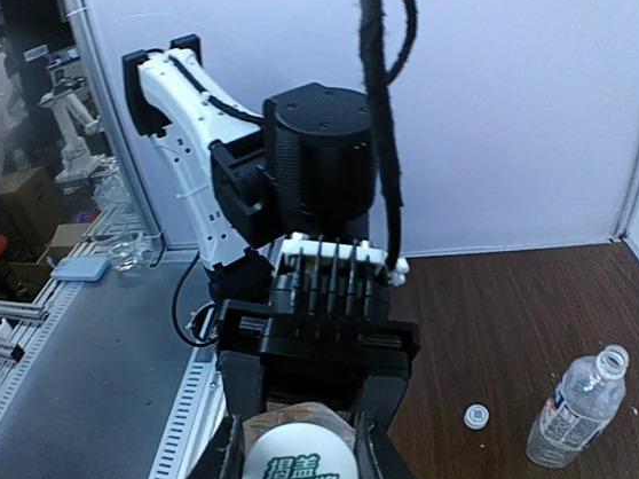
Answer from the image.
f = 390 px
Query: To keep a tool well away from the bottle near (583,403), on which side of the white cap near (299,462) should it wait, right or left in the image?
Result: left
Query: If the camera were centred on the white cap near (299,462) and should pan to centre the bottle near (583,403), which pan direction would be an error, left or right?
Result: left
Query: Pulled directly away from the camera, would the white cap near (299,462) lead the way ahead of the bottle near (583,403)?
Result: no
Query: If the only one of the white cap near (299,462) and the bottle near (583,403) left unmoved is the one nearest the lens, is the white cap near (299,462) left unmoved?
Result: yes
